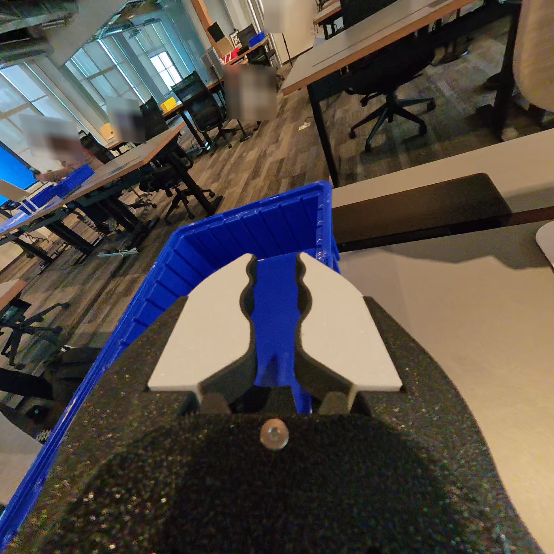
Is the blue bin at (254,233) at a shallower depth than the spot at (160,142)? Yes
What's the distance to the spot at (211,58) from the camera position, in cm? Approximately 314.3 centimetres.
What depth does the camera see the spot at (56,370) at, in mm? It's about 1355 millimetres away.
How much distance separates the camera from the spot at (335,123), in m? Roughly 2.592 metres from the viewpoint.
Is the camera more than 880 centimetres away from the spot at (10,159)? No
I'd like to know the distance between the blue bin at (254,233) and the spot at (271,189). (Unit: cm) Roughly 204.2 centimetres.
